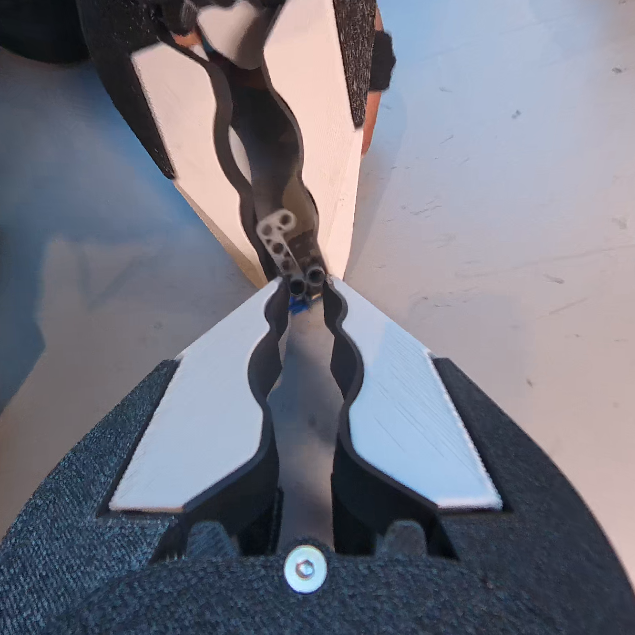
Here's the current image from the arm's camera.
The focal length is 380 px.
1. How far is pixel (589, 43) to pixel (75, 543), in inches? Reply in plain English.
About 10.8 in, straight-line.
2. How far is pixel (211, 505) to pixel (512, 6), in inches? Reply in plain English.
About 10.6 in, straight-line.
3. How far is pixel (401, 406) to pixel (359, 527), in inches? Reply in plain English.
About 3.5 in, straight-line.
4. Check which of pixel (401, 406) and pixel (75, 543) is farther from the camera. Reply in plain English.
pixel (401, 406)
